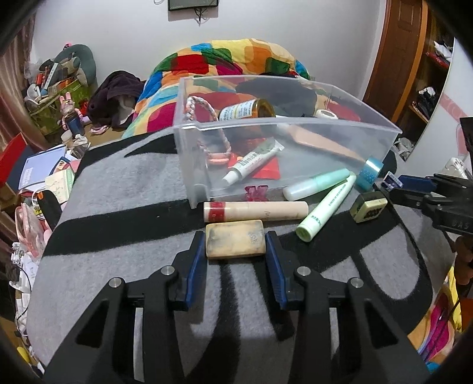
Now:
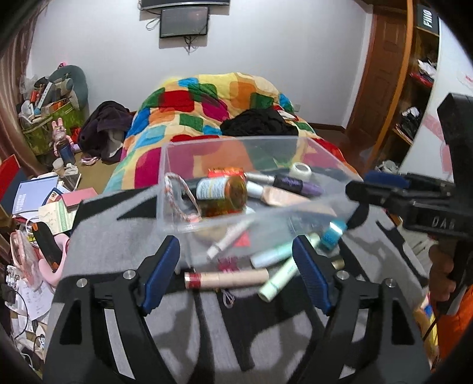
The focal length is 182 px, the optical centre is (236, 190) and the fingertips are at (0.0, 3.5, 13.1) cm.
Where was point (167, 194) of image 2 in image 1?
[186, 114]
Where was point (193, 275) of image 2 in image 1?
[215, 204]
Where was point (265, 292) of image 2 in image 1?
[306, 226]
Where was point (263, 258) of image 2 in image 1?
[299, 188]
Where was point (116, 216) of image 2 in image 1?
[124, 154]
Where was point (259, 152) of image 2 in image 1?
[281, 98]
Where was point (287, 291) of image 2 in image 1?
[328, 231]
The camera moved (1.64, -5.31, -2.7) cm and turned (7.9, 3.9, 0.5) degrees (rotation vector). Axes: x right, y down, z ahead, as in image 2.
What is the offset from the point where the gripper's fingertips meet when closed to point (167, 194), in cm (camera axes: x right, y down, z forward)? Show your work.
In image 1: (186, 114)
Lens distortion: too large to triangulate
Estimated depth ≈ 17.6 cm
Right of the camera ≈ -7.1 cm
Down from the camera ≈ 0.4 cm
From the fingertips = (right, down, depth) − fingertips = (-7.1, 0.4, 17.6) − (0.0, 3.5, 13.1) = (-7.1, -3.1, 4.5) cm
Would closing now pinch that exact spot? no
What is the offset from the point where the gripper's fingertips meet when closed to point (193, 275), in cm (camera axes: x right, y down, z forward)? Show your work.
In image 1: (215, 204)
Lens distortion: too large to triangulate
Estimated depth ≈ 15.6 cm
Right of the camera ≈ -4.1 cm
Down from the camera ≈ 8.0 cm
From the fingertips = (right, down, depth) − fingertips = (-4.1, 8.0, 15.6) − (0.0, 3.5, 13.1) = (-4.1, 4.5, 2.5) cm
Would closing now pinch that exact spot? no
